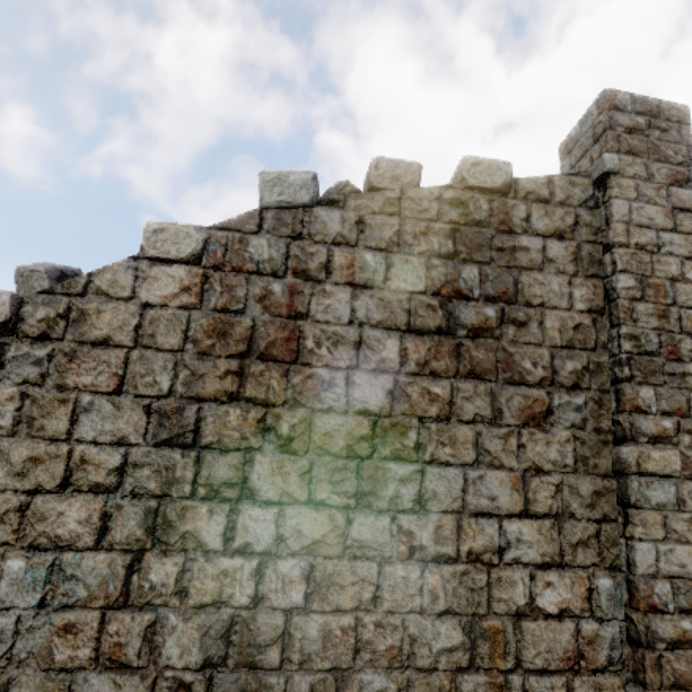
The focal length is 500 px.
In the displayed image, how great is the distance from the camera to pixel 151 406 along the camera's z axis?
5.23 metres

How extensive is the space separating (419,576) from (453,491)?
894mm

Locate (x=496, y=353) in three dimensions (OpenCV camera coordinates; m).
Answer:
(1.75, 0.07, 5.70)

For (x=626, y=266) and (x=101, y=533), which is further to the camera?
(x=626, y=266)

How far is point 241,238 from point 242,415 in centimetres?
198

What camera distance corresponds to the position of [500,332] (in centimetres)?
576

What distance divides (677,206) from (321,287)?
4.63 meters

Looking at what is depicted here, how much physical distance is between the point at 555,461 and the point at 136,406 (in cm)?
447

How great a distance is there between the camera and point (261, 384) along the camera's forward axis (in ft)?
17.7

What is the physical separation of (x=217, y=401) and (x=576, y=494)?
13.1ft

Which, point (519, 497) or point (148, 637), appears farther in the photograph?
point (519, 497)

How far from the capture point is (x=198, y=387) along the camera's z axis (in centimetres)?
532

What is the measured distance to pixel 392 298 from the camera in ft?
18.8

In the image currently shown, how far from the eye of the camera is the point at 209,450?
5.20 meters

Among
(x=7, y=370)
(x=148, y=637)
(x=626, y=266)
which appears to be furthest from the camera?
(x=626, y=266)

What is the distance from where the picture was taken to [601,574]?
5.27m

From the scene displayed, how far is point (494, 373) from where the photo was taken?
18.5 ft

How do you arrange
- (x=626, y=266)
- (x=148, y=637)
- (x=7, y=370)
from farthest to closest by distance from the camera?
(x=626, y=266)
(x=7, y=370)
(x=148, y=637)

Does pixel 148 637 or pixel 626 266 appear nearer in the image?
pixel 148 637

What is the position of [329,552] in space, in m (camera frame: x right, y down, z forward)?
(-0.14, 2.03, 5.09)

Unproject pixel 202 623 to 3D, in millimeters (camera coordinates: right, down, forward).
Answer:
(-1290, 2527, 4860)

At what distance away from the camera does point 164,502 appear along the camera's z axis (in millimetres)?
5056

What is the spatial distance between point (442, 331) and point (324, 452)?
188 centimetres
